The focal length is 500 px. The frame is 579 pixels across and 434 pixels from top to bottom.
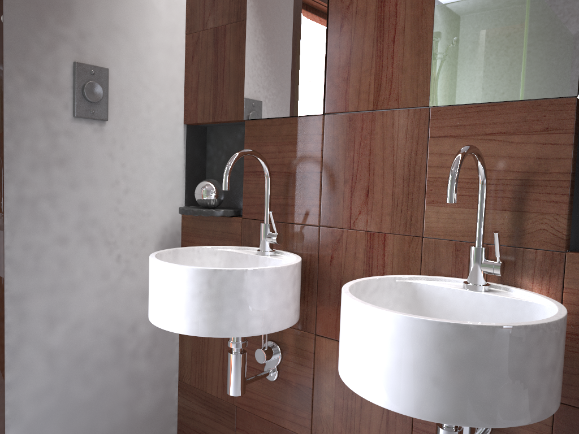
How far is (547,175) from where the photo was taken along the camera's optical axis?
1.05m

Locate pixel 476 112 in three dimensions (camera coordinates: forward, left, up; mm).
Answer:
(1145, -427, 239)

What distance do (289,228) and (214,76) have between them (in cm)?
61

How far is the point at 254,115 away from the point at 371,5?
486mm

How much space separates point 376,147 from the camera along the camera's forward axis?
131 centimetres

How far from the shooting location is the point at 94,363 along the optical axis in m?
1.62

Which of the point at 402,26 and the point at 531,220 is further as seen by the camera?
the point at 402,26

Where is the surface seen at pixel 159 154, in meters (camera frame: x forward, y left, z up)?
(1.75, 0.45, 0.22)

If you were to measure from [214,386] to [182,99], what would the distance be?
1026 mm

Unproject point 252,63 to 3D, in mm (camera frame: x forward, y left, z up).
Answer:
(1582, 117, 484)

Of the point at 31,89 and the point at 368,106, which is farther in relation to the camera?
the point at 31,89

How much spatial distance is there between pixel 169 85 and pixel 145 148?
0.81 ft

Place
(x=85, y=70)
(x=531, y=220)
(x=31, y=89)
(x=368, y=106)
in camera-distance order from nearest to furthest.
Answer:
(x=531, y=220) → (x=368, y=106) → (x=31, y=89) → (x=85, y=70)

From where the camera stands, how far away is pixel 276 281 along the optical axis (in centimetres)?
124

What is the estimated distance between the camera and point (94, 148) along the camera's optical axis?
1.56m

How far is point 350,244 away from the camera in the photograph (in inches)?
54.1

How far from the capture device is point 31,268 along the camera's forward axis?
56.9 inches

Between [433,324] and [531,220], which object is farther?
[531,220]

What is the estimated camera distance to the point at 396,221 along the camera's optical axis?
4.21ft

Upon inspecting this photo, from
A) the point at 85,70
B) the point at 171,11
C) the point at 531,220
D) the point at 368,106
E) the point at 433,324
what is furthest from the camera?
the point at 171,11

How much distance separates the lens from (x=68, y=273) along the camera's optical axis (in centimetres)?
153

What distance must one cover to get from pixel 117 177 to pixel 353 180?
78 cm

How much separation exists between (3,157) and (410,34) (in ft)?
3.68
